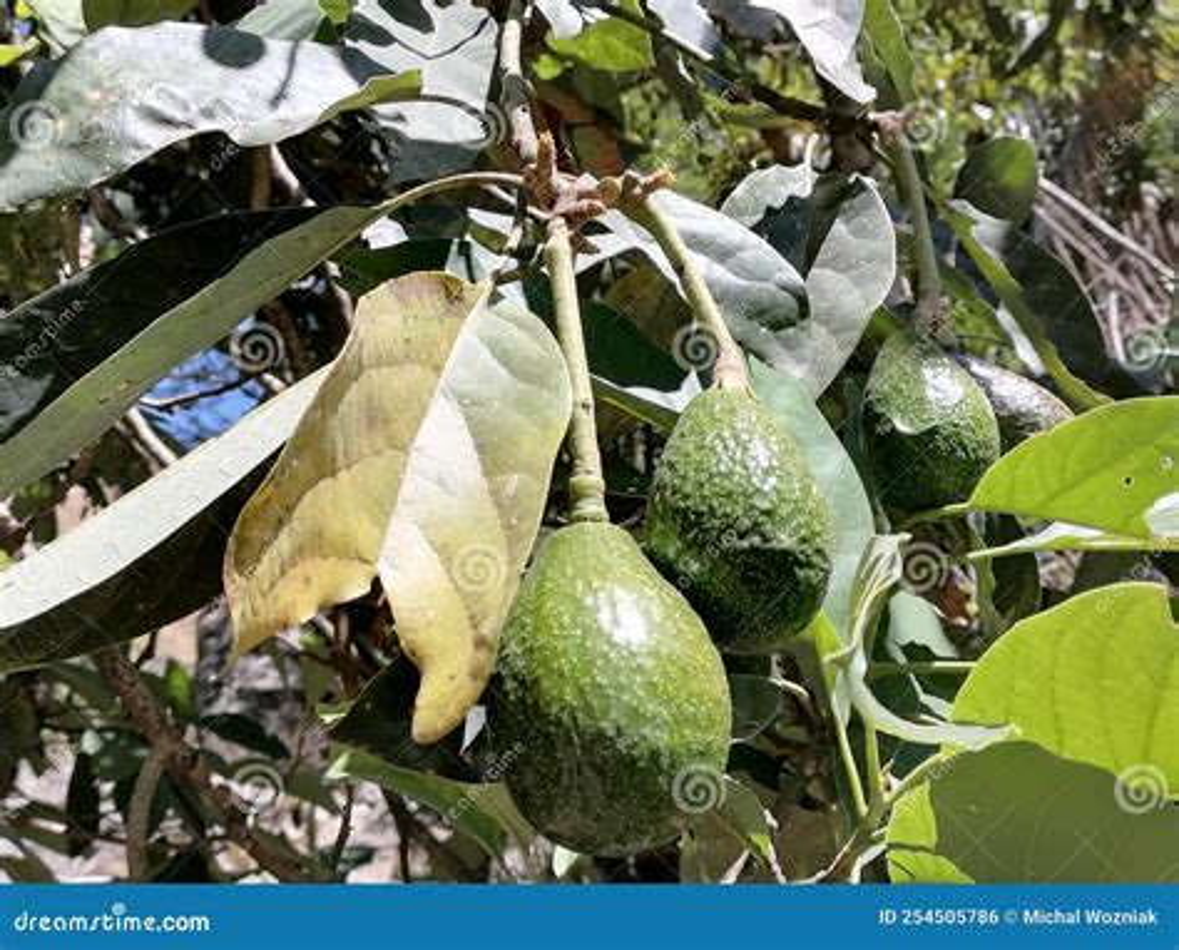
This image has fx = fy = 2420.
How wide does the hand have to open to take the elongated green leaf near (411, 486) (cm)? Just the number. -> 7.0
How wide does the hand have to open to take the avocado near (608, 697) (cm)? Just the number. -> 6.6
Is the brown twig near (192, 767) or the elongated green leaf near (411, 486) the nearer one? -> elongated green leaf
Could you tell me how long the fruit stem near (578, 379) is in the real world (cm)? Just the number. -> 8.9
